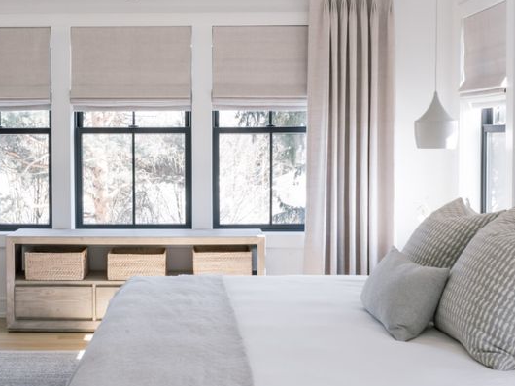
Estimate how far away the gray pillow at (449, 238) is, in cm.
264.3
